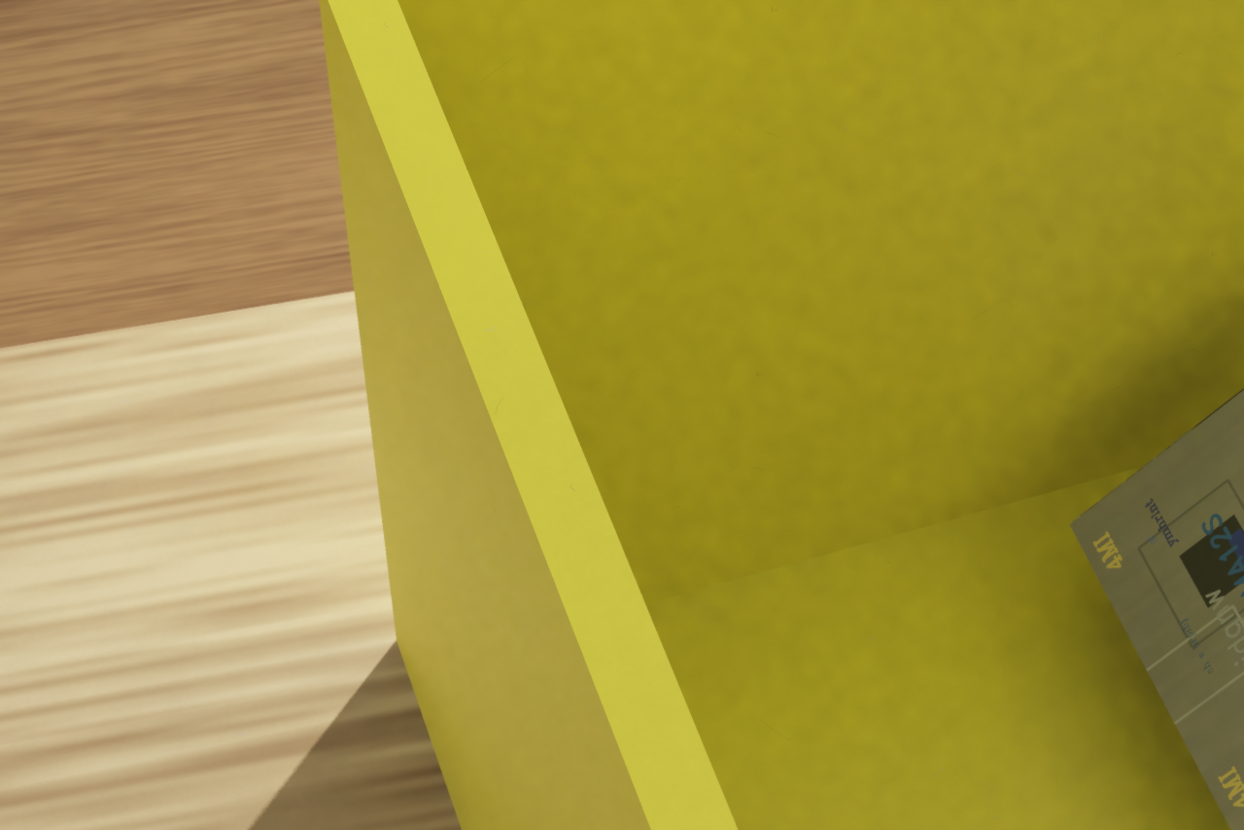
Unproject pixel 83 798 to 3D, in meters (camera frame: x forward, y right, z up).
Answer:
(0.543, -0.097, -0.069)

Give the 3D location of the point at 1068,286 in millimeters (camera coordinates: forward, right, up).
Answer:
(532, 79, 23)

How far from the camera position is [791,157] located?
48.2cm

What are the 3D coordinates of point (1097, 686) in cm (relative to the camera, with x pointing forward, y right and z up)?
(55.3, 8.7, -5.0)

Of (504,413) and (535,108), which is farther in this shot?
(535,108)

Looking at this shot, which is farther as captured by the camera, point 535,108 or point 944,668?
point 944,668

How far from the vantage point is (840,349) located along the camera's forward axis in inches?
20.66

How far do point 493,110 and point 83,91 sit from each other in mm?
1321

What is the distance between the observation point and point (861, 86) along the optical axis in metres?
0.47

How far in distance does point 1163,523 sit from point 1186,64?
8.6 centimetres

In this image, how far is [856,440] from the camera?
54.7 centimetres

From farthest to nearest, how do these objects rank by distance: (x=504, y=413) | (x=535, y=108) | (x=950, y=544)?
(x=950, y=544) → (x=535, y=108) → (x=504, y=413)

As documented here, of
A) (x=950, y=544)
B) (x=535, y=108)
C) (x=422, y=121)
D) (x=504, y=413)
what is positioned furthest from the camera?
(x=950, y=544)

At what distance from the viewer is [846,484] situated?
1.826 ft

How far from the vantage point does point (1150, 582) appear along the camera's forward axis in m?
0.53

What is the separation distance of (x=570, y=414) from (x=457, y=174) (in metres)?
0.11

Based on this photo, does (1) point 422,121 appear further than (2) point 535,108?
No

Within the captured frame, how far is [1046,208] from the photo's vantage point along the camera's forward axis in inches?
20.21

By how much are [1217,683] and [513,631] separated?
6.34 inches

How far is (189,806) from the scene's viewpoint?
0.54 m

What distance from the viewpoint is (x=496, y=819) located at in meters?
0.48

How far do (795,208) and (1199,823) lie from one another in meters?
0.14

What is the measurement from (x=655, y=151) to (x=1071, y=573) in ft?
0.48
